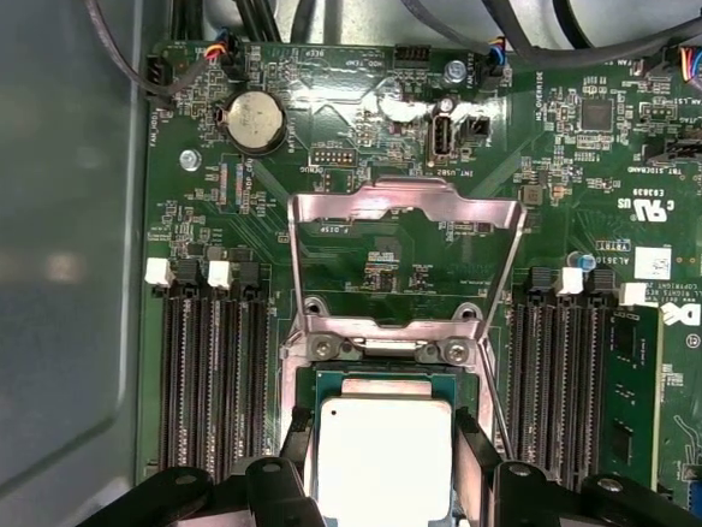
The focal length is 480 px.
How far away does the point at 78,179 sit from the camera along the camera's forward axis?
0.14m

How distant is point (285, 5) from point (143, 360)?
0.15m

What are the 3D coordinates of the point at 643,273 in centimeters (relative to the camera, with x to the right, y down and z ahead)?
(10.7, 0.4, 17.0)

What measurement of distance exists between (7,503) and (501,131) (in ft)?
0.60

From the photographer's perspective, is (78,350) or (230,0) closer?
(78,350)

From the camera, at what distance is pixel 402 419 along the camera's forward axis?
0.480 feet

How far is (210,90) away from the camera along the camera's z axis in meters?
0.17

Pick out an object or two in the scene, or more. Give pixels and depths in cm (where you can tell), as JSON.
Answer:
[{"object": "green motherboard", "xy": [335, 224]}, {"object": "coin battery", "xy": [256, 120], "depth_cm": 16.8}, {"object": "cpu", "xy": [385, 460], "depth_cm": 14.6}]

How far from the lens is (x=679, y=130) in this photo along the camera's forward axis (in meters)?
0.17

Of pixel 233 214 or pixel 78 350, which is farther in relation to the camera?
pixel 233 214

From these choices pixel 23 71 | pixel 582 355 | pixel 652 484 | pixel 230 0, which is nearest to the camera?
pixel 23 71

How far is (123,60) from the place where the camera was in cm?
14.7

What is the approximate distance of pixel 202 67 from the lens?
0.518ft

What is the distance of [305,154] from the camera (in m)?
0.17

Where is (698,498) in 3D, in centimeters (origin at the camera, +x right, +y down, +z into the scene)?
(12.5, 8.4, 16.7)

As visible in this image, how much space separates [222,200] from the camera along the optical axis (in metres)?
0.17

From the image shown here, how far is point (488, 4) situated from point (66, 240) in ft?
0.44

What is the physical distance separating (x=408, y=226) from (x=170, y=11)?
126 millimetres
